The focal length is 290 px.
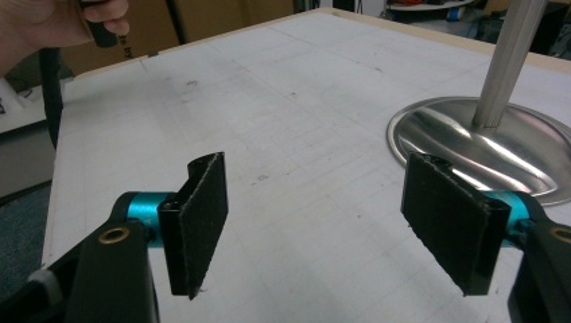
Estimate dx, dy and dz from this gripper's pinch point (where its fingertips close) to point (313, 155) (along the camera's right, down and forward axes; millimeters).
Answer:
(15, -11, 141)

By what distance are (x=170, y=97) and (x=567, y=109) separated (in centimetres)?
42.5

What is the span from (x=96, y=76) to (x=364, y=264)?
20.71 inches

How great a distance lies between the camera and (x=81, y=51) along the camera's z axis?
5.141ft

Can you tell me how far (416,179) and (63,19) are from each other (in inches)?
16.36

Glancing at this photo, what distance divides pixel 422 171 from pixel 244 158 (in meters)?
0.190

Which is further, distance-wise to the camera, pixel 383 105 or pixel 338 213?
pixel 383 105

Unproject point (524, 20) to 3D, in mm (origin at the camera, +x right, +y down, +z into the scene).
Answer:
(149, -87, 181)

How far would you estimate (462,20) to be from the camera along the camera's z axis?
8.468ft

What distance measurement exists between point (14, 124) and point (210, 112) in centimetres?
220.8

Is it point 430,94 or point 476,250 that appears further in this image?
point 430,94

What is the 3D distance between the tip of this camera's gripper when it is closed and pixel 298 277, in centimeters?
8.3

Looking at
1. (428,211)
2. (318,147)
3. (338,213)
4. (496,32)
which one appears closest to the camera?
(428,211)

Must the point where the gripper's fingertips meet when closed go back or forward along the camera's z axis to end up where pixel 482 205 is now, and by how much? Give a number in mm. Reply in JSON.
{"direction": "back", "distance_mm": 48}

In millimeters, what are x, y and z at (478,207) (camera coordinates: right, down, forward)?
(43, 10, 64)

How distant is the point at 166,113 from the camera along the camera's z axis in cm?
35.0

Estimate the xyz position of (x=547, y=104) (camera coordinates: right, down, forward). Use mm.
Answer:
(244, -53, 271)

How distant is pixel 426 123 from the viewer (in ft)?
0.852

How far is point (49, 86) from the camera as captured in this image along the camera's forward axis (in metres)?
0.401

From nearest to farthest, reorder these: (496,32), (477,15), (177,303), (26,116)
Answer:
(177,303) → (496,32) → (26,116) → (477,15)

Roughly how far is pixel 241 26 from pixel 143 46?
0.612m

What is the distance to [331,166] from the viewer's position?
0.786 ft

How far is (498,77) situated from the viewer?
0.204 metres

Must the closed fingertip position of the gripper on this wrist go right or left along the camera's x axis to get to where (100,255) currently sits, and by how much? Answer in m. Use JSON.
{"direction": "left", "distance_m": 0.046}

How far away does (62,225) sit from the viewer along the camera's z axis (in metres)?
0.223

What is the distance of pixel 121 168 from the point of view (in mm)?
272

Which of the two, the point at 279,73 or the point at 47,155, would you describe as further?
the point at 47,155
